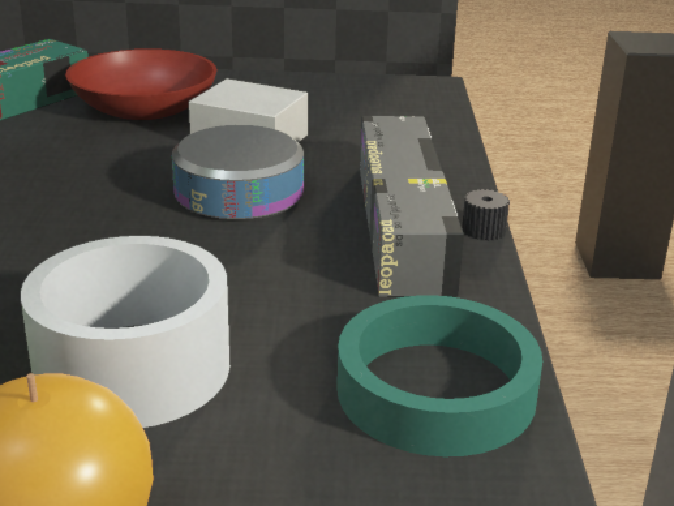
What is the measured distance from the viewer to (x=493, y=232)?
1.952ft

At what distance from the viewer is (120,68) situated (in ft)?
2.651

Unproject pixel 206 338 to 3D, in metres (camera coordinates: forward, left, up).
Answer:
(0.436, 0.058, -0.038)

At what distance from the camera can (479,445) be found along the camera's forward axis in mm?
421

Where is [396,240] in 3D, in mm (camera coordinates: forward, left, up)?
(519, -32, 7)

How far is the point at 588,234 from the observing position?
2210 millimetres

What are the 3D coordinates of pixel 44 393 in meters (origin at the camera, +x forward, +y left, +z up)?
(0.342, 0.102, -0.049)

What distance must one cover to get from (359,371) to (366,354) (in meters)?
0.042

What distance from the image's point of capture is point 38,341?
426 mm

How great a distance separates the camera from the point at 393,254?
1.715 feet

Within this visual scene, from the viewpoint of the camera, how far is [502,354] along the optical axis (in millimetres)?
474

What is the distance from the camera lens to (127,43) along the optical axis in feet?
3.411

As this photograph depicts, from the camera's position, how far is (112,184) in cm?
65.5

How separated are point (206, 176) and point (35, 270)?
16.0 centimetres

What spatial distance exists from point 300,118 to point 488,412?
0.361 metres
